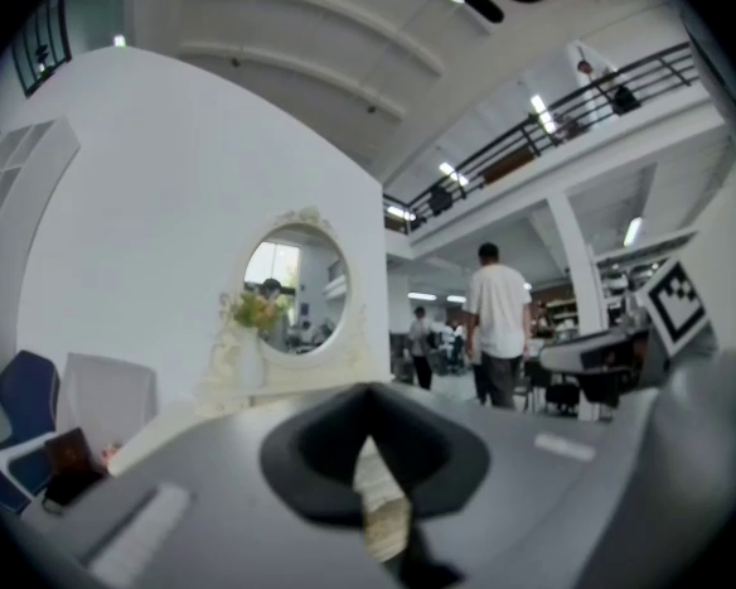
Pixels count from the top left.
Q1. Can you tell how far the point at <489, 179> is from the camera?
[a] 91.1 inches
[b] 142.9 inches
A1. a

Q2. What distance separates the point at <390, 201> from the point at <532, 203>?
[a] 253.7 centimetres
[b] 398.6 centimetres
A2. a

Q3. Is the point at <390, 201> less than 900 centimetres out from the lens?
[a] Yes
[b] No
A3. a

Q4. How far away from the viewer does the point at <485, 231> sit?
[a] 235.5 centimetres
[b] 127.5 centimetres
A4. a

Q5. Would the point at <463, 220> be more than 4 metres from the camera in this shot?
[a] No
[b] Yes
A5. a

